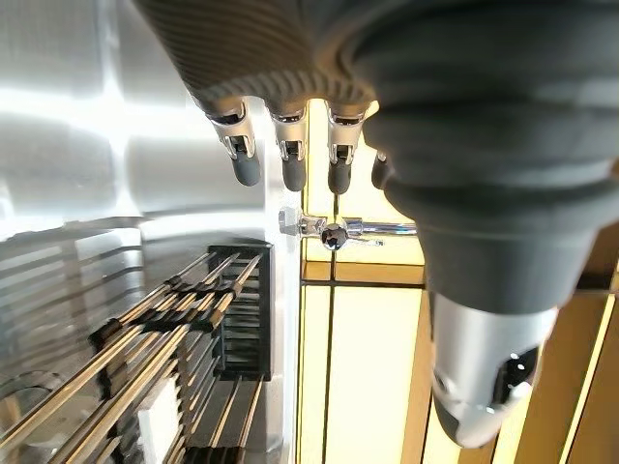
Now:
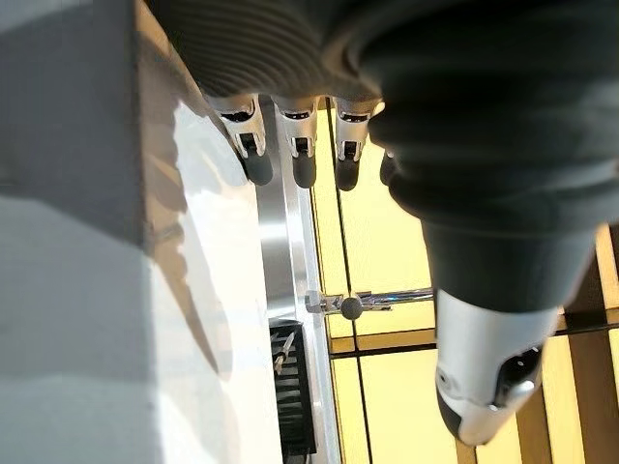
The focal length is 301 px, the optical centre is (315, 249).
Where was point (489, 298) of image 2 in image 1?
on the gripper
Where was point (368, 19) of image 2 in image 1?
on the gripper
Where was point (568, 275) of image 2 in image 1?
on the gripper
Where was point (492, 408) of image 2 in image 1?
on the gripper
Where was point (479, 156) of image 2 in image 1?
on the gripper
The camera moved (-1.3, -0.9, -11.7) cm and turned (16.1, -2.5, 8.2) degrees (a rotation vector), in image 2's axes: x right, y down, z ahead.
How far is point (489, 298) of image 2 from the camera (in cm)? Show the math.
Match in image 1: it moves with the camera, so can't triangulate
Depth by eye ≈ 6.0 cm
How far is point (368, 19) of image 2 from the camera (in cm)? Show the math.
Match in image 1: it moves with the camera, so can't triangulate
Depth by eye ≈ 5.0 cm
